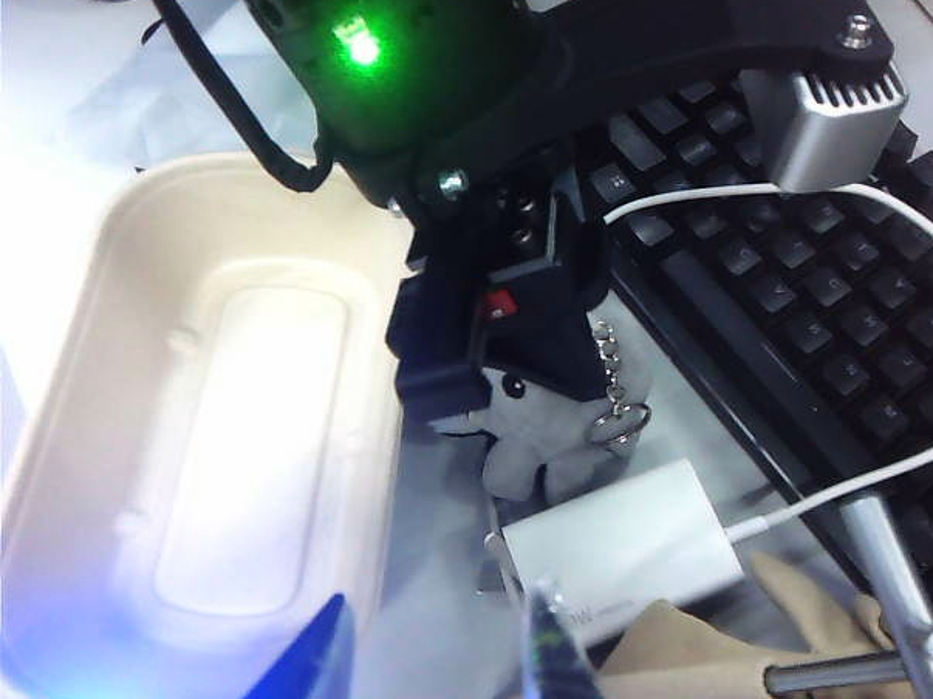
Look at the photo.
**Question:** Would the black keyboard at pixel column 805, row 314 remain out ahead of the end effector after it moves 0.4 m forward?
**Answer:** no

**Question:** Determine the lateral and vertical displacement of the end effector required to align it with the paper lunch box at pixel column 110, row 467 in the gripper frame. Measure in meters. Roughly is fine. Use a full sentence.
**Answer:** It's 0.13 m to the left and 0.09 m down in the gripper's frame.

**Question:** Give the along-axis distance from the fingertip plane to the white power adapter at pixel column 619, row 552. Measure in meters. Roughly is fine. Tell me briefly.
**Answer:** Around 0.09 m forward.

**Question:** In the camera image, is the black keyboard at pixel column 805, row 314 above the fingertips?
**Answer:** Yes.

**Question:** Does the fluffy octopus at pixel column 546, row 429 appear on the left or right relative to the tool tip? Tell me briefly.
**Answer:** From what I can see, right.

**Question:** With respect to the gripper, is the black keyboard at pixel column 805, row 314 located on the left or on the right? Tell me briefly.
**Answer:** Should be right.

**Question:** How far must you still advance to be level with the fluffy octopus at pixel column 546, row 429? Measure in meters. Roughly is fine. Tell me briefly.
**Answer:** Approx. 0.12 m.

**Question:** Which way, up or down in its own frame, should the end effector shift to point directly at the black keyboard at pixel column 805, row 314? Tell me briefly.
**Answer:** Shift down.

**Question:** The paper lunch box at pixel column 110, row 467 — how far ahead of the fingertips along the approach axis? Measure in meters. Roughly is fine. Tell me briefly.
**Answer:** Approx. 0.12 m.

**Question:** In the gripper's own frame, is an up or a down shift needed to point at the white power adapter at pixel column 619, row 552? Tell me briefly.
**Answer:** The gripper should go down.

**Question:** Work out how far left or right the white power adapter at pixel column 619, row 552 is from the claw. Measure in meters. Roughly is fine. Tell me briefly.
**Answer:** Probably 0.04 m to the right.

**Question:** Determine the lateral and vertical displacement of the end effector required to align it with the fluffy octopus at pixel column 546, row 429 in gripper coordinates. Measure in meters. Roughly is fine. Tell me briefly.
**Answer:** You'd move 0.02 m to the right and 0.07 m down.

